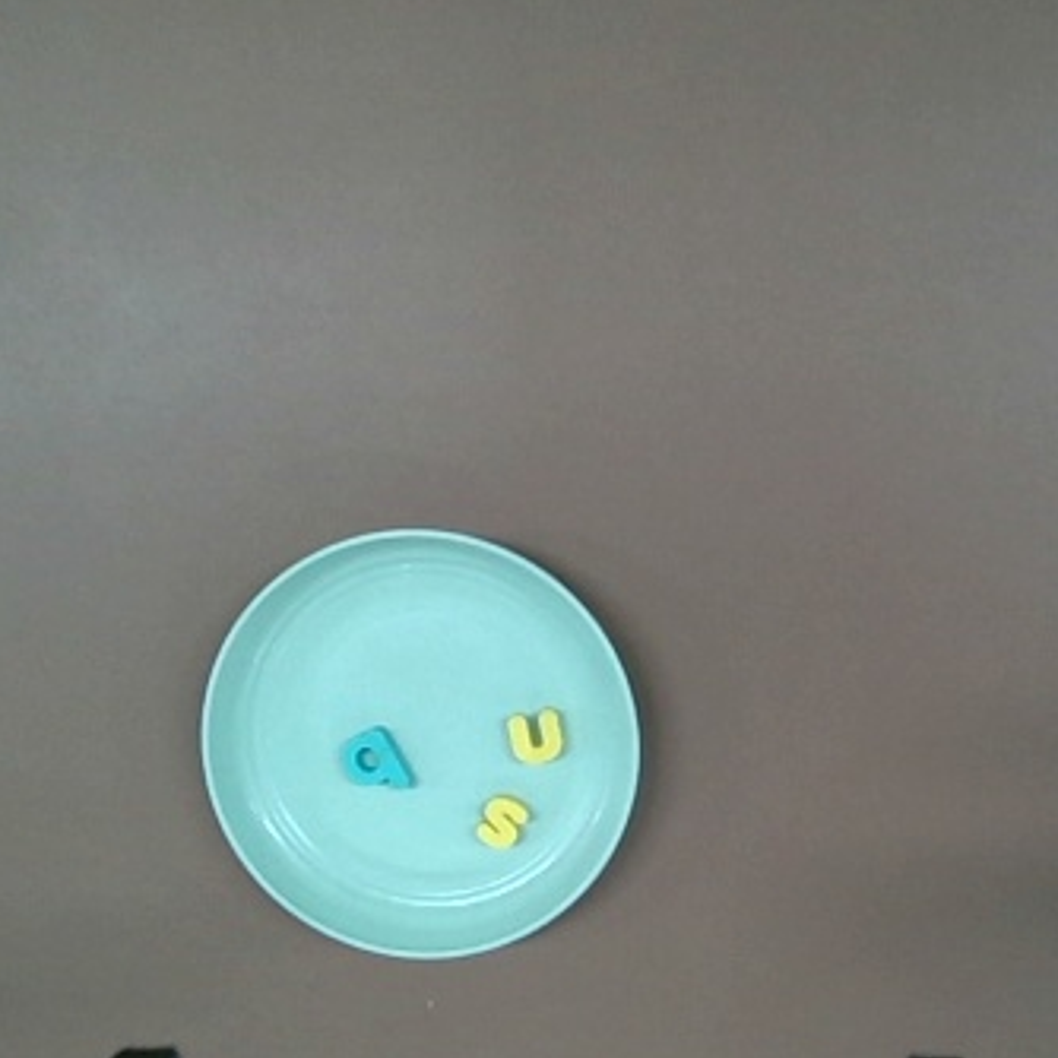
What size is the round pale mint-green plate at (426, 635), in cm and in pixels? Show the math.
Physical size ≈ 19.7 cm
Edge pixels: (204, 742), (638, 742)
Apparent size = 638 − 204 = 434 px
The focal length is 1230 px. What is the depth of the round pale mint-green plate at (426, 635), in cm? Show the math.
Distance = focal length × physical size / apparent size = 1230 × 19.7 / 434 = 55.8 cm
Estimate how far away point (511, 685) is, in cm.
56.6
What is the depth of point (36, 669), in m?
0.58
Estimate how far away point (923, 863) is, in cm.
57.7
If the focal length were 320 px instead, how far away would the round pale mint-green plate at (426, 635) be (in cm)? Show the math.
Distance = focal length × physical size / apparent size = 320 × 19.7 / 434 = 14.5 cm
